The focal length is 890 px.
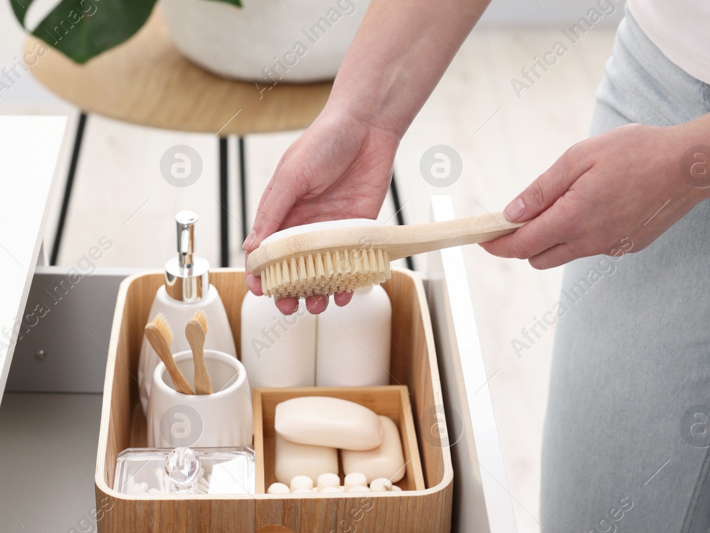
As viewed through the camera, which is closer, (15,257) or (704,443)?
(15,257)

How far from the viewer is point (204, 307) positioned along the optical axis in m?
0.66

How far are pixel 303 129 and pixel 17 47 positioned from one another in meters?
1.19

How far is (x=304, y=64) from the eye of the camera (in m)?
1.22

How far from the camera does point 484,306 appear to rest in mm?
1731

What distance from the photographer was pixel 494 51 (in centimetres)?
269

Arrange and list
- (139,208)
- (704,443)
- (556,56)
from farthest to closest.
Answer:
(556,56) > (139,208) > (704,443)

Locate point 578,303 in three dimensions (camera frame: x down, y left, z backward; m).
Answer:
(0.03, -0.20, -0.79)

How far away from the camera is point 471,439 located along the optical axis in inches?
21.5

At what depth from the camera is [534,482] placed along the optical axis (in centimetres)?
134

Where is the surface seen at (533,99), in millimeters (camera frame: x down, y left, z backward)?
(-457, -489, -2483)

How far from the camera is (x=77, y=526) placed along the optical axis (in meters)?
0.65

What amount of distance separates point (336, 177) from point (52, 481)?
33 cm

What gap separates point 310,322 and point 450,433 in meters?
0.13

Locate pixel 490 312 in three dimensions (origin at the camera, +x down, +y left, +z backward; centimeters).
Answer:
(9, -26, -171)

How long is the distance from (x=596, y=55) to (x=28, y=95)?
163cm

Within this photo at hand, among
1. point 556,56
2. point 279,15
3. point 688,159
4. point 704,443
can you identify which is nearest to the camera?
point 688,159

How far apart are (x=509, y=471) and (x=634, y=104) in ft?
2.50

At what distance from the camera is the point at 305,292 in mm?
577

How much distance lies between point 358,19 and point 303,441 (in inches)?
28.5

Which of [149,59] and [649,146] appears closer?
[649,146]

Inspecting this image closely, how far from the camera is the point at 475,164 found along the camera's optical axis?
216 cm

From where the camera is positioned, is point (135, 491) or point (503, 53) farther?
point (503, 53)
